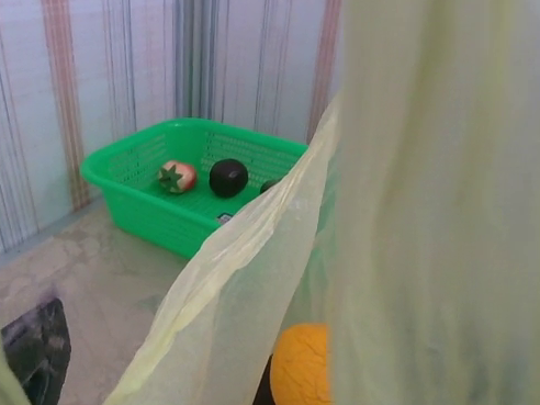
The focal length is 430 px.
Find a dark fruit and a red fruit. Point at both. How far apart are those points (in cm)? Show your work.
Dark fruit: pixel (227, 173), depth ≈ 67.0 cm
Red fruit: pixel (177, 177), depth ≈ 67.5 cm
Difference across the image ≈ 8.0 cm
Depth difference = 67.5 - 67.0 = 0.5 cm
Distance = √(difference across the image² + depth difference²) = √(8.0² + 0.5²) = 8.0 cm
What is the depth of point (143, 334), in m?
0.448
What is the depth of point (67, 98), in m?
0.616
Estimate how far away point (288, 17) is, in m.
0.728
